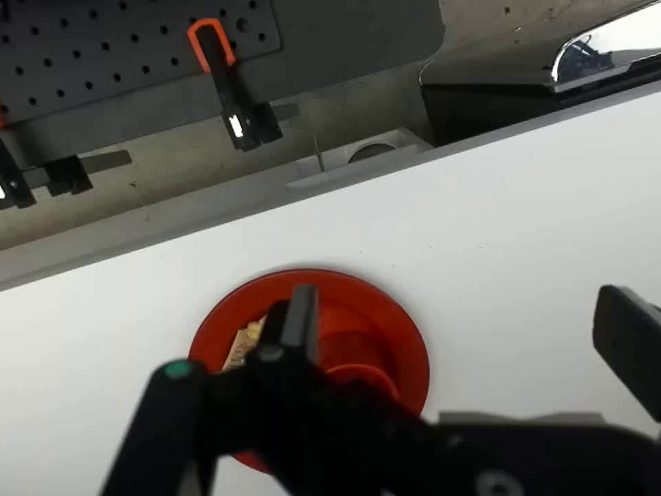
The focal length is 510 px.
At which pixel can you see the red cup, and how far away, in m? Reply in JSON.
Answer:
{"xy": [356, 350], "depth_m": 0.505}

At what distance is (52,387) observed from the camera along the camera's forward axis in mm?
577

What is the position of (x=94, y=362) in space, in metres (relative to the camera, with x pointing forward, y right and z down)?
(0.566, -0.256, 0.124)

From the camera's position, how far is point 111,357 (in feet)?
1.85

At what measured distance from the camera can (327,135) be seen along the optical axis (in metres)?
1.32

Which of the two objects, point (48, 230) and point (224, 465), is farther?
point (48, 230)

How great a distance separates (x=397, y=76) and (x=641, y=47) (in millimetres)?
825

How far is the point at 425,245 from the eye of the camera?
52.0 centimetres

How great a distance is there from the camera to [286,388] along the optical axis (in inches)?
4.08

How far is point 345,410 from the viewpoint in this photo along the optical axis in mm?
89

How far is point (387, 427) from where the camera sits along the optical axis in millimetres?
85

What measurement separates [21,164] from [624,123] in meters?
0.57

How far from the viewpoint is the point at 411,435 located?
83 millimetres

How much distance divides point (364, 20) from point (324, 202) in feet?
0.56

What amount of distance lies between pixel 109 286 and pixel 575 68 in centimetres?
53.2

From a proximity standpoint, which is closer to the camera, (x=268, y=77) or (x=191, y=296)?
(x=268, y=77)

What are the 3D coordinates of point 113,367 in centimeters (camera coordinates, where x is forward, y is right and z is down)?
(56.8, -23.7, 13.1)

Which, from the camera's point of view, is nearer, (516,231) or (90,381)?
(516,231)
